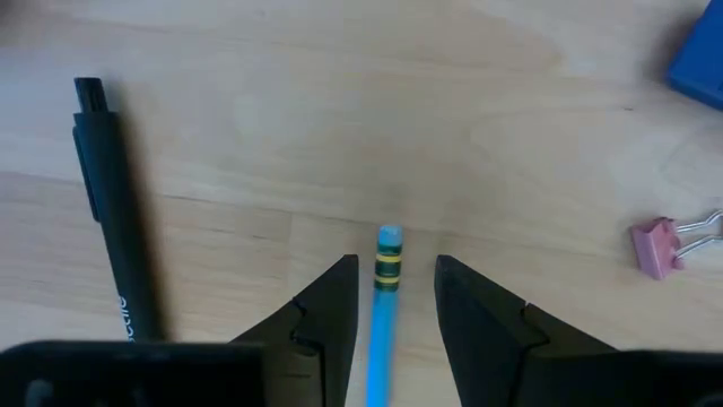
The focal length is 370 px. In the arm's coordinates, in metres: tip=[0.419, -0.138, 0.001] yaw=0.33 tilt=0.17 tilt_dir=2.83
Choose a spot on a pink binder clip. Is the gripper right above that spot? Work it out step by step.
Pink binder clip: at (654, 245)
Going straight down, the gripper lands at: (398, 269)
Offset right in the image ≈ 0.073 m
Offset up in the image ≈ 0.009 m
Image right, in the arm's axes = (cos(yaw), sin(yaw)) = (cos(0.33), sin(0.33)) = (0.946, 0.324)
Image up, in the arm's axes = (-sin(yaw), cos(yaw)) = (-0.324, 0.946)
Move = offset right * image right + offset up * image up = 0.073 * (0.946, 0.324) + 0.009 * (-0.324, 0.946) = (0.066, 0.032) m
Target = tip + move = (0.419, -0.138) + (0.066, 0.032) = (0.485, -0.106) m
Length of the move = sqrt(0.066^2 + 0.032^2) = 0.073 m
Lined up (within 0.02 m)? 0.073 >= 0.02, so no
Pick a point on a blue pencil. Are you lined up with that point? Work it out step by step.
Blue pencil: at (384, 311)
Going straight down, the gripper lands at: (398, 269)
Offset right in the image ≈ -0.004 m
Offset up in the image ≈ -0.015 m
Image right, in the arm's axes = (cos(yaw), sin(yaw)) = (cos(0.33), sin(0.33)) = (0.946, 0.324)
Image up, in the arm's axes = (-sin(yaw), cos(yaw)) = (-0.324, 0.946)
Move = offset right * image right + offset up * image up = -0.004 * (0.946, 0.324) + (-0.015) * (-0.324, 0.946) = (0.001, -0.015) m
Target = tip + move = (0.419, -0.138) + (0.001, -0.015) = (0.420, -0.153) m
Length of the move = sqrt(0.001^2 + (-0.015)^2) = 0.015 m
Lined up (within 0.02 m)? 0.015 < 0.02, so yes
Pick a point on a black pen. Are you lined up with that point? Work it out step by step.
Black pen: at (107, 215)
Going straight down, the gripper lands at: (398, 269)
Offset right in the image ≈ -0.087 m
Offset up in the image ≈ 0.016 m
Image right, in the arm's axes = (cos(yaw), sin(yaw)) = (cos(0.33), sin(0.33)) = (0.946, 0.324)
Image up, in the arm's axes = (-sin(yaw), cos(yaw)) = (-0.324, 0.946)
Move = offset right * image right + offset up * image up = -0.087 * (0.946, 0.324) + 0.016 * (-0.324, 0.946) = (-0.087, -0.013) m
Target = tip + move = (0.419, -0.138) + (-0.087, -0.013) = (0.332, -0.151) m
Length of the move = sqrt((-0.087)^2 + (-0.013)^2) = 0.088 m
Lined up (within 0.02 m)? 0.088 >= 0.02, so no
